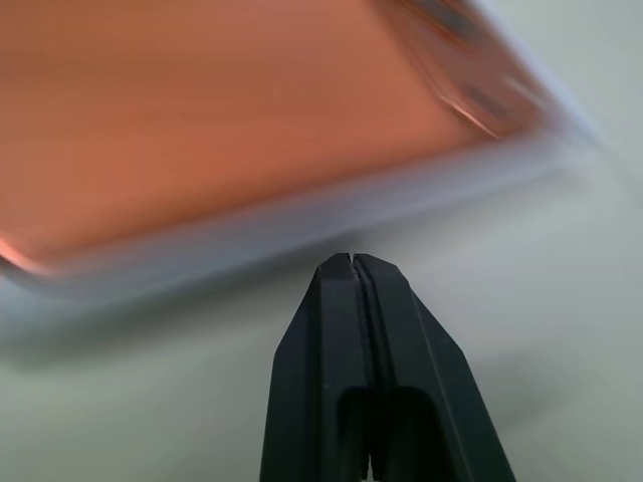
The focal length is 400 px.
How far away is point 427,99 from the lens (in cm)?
14.9

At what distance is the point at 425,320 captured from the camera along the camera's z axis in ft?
0.230

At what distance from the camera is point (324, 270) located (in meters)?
0.079

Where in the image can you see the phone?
[202,100]

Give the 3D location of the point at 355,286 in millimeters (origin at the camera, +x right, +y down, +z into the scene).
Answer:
(7, 9, 74)

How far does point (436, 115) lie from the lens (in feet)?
0.480

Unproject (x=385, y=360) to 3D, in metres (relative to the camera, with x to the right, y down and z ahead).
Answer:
(0.011, 0.018, 0.060)

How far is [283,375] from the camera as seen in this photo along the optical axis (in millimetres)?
61

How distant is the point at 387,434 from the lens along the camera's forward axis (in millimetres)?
61

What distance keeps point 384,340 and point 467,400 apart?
0.048 ft

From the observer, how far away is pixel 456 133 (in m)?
0.145

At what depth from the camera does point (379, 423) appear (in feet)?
0.200
